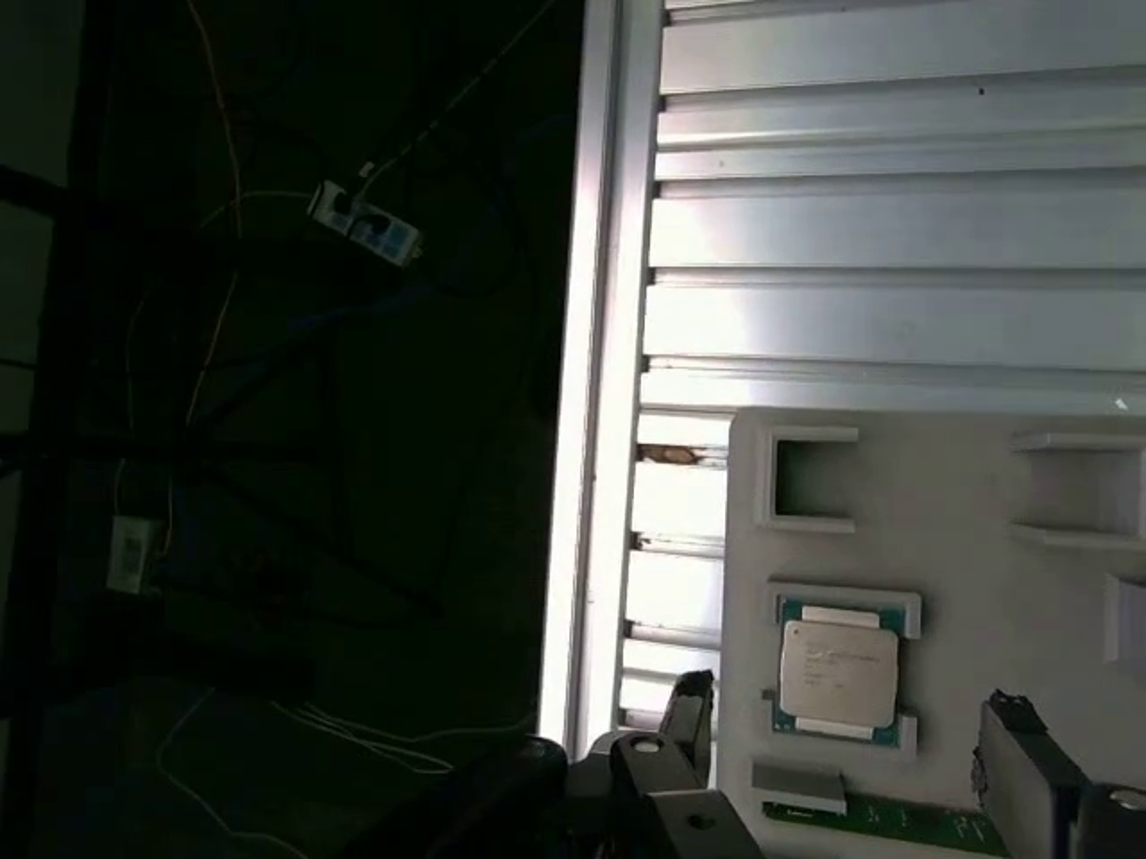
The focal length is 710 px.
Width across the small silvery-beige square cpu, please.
approx. 0.042 m

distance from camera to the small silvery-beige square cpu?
approx. 0.275 m

